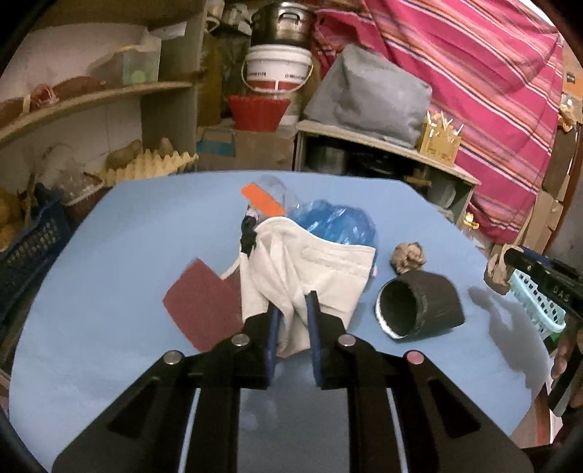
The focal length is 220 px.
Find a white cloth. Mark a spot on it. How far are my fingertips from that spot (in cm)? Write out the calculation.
Where the fingertips would meet: at (291, 297), depth ~ 13.1 cm
White cloth: at (290, 263), depth ~ 12.9 cm
Ahead = object depth - fingertip depth = 12.9 - 13.1 = -0.2 cm
Right of the fingertips ~ -0.1 cm
Down from the fingertips ~ -2.1 cm
Straight-line distance = sqrt(ahead**2 + right**2 + down**2) = sqrt((-0.2)**2 + (-0.1)**2 + (-2.1)**2) = 2.1 cm
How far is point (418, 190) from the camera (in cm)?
91.6
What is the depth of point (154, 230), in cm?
27.3
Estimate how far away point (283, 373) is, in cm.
15.4
